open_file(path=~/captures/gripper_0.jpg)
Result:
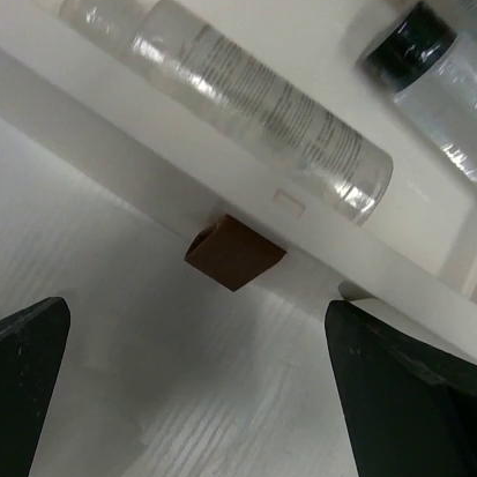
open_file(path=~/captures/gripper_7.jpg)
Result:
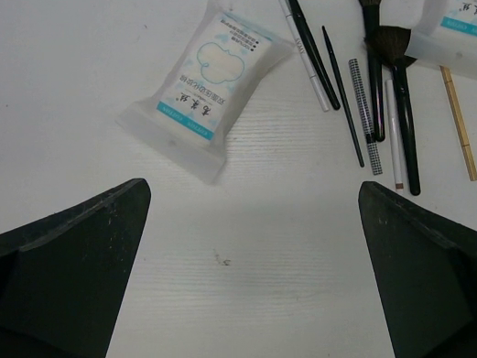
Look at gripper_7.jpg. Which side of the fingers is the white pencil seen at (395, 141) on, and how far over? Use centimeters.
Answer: That's 14.3 centimetres right.
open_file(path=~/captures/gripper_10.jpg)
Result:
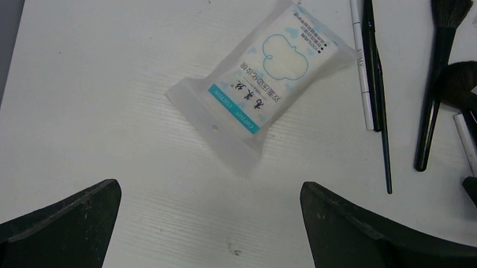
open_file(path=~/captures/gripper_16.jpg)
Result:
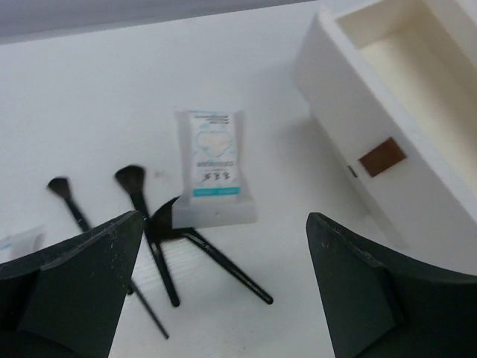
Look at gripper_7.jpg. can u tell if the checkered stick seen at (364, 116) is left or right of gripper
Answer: Looks like right.
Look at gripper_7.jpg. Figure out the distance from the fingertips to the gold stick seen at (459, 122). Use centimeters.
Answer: Looks like 32.6 centimetres.
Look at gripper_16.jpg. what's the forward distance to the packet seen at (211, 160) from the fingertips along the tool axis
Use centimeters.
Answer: Looks like 17.9 centimetres.
